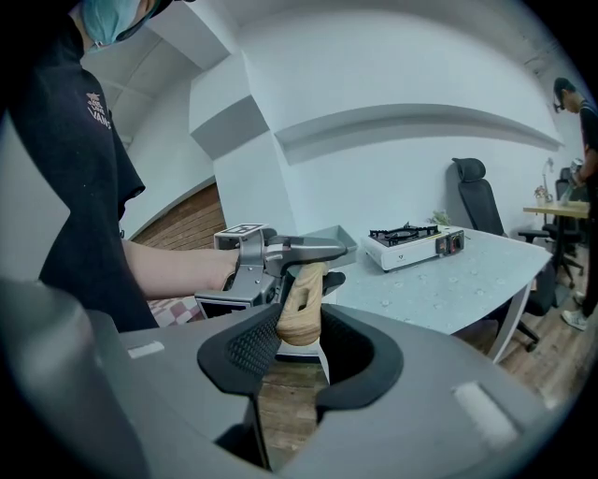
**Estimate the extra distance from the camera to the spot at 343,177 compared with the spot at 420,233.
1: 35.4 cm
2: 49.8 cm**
1

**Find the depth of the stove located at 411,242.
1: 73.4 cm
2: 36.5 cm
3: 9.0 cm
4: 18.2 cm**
2

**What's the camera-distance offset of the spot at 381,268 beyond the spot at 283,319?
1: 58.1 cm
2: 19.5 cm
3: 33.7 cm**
3

